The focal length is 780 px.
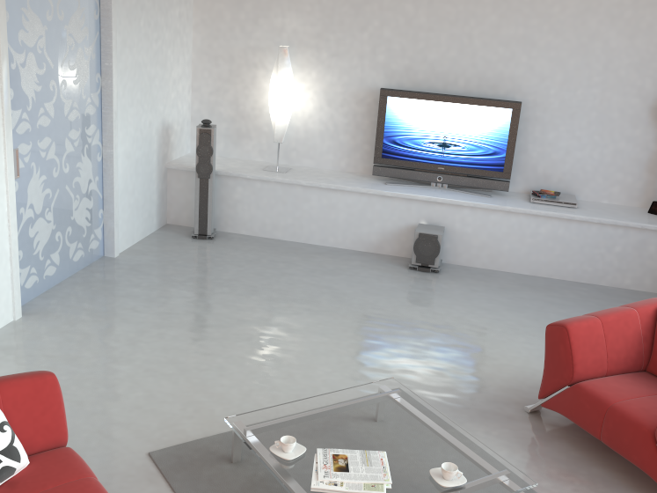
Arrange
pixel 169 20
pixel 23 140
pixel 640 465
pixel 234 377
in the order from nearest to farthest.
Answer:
pixel 640 465 → pixel 234 377 → pixel 23 140 → pixel 169 20

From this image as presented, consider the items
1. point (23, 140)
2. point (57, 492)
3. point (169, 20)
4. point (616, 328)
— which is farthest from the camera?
point (169, 20)

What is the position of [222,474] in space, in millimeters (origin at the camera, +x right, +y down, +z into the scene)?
(-550, 1190, 4064)

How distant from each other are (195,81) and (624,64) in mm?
4286

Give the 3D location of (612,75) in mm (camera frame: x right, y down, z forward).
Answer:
(2671, -1608, 7359)

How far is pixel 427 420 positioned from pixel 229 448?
1.09 metres

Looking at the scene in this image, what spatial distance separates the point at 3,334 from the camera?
17.8 ft

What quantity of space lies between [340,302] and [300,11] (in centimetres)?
316

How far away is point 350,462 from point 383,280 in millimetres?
3432

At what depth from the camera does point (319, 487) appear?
3517 millimetres

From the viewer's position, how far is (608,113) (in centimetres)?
746

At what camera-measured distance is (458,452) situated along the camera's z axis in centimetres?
392

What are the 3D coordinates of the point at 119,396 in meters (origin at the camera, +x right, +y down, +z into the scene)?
(-1.28, 0.92, 4.75)

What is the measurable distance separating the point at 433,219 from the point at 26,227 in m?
3.69

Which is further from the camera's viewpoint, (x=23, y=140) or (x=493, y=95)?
(x=493, y=95)

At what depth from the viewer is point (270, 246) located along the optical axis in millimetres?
7698

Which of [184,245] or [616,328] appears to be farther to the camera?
[184,245]

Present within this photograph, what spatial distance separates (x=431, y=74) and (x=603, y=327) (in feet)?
12.5

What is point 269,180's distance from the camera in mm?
7736

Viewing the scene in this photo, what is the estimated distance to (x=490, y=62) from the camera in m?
7.57

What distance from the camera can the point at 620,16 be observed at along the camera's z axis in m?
7.20

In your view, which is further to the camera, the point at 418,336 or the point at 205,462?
the point at 418,336

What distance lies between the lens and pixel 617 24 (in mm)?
7223
